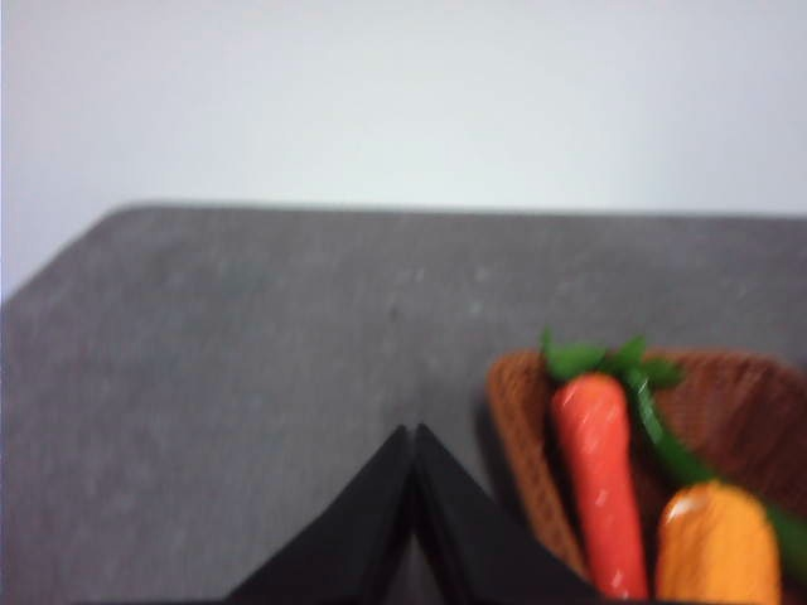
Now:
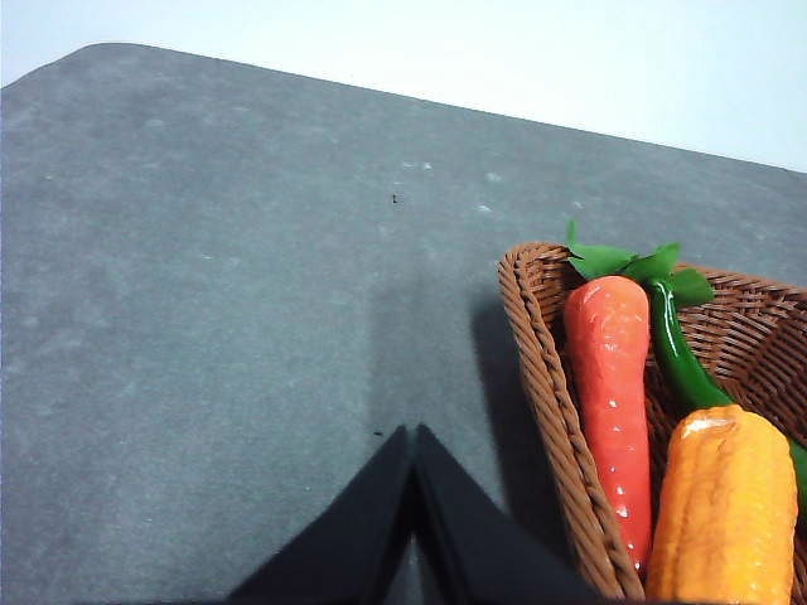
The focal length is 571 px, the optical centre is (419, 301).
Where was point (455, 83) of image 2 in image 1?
[438, 191]
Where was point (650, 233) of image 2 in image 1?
[634, 307]
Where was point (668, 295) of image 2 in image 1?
[644, 382]
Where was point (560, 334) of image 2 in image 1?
[548, 435]
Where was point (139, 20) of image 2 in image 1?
[152, 183]
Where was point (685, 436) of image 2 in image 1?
[668, 521]
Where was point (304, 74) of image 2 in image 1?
[302, 205]
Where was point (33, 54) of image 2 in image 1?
[61, 224]
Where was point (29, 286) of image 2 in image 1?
[84, 457]
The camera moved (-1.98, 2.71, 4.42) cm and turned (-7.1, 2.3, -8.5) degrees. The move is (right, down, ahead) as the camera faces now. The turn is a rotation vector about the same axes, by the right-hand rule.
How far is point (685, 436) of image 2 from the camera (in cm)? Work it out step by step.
Same point in image 1: (668, 521)
Lens distortion: small
With the camera's turn undone = (668, 521) rotated by (7.1, -2.3, 8.5) degrees = (604, 471)
Shift in x = 604 - 685 = -81 px
Pixels from centre = 604 - 419 = 185 px
Depth = (focal length × move right - pixels from centre × move ahead) / shift = (571 × (-1.98) - 185 × 4.42) / (-81) = (-1130.58 - 817.7) / (-81) = -1948.28 / (-81) = 24.1 cm
